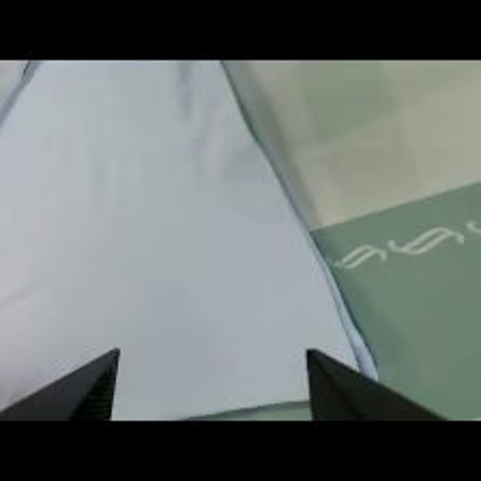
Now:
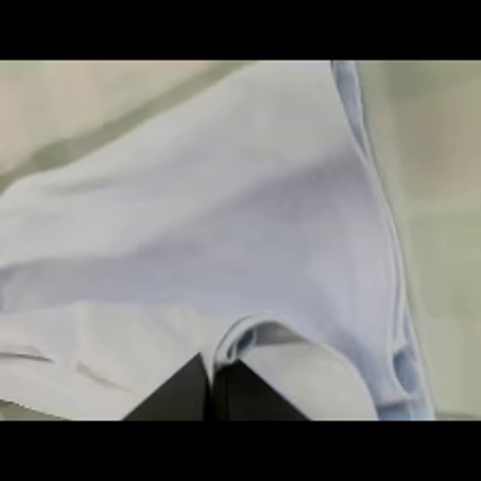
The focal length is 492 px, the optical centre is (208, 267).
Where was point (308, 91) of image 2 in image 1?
out of view
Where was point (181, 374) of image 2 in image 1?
on the gripper
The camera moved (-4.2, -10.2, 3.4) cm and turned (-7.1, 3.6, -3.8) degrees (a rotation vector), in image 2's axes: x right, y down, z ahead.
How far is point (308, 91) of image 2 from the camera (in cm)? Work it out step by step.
Match in image 1: out of view, so can't triangulate
Depth by eye ≈ 20.3 cm
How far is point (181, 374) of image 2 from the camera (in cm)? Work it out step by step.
Match in image 1: it moves with the camera, so can't triangulate
Depth by eye ≈ 16.7 cm
